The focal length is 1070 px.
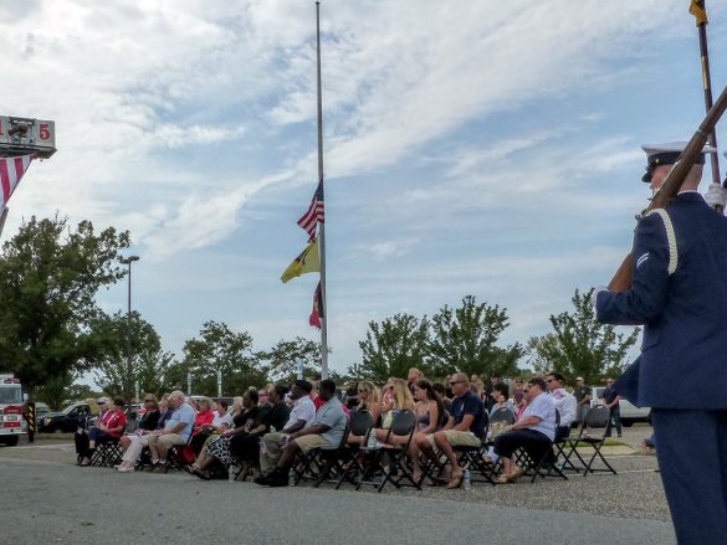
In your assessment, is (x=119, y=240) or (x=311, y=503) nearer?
(x=311, y=503)

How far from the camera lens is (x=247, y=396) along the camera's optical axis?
1648 cm

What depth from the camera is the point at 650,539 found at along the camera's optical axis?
7.77 m

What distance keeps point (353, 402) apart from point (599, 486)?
5.07 m

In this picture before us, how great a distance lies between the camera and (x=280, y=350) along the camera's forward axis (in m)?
61.8

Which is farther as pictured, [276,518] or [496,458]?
[496,458]

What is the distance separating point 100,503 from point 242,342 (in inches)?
1971

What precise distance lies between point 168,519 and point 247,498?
225 cm

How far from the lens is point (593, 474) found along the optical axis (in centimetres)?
1523

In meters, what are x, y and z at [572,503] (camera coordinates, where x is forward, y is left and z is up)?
(10.96, -2.14, -2.37)

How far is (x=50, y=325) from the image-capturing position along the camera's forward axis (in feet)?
165

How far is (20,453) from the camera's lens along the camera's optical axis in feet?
93.5

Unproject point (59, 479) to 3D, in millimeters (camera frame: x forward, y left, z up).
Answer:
(15927, 4611, -3143)

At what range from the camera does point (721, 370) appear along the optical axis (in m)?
4.78

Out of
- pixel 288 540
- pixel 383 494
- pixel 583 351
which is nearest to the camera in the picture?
pixel 288 540

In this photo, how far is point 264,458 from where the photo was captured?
562 inches

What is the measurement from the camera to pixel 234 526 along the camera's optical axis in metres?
8.91

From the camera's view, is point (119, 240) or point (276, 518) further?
point (119, 240)

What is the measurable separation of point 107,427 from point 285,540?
13027 mm

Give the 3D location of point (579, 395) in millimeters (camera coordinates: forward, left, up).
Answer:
(25346, -5107, -2917)

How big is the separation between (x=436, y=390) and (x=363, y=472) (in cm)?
156

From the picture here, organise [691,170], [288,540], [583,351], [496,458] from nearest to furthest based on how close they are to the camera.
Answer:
[691,170], [288,540], [496,458], [583,351]

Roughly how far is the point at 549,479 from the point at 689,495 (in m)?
9.98
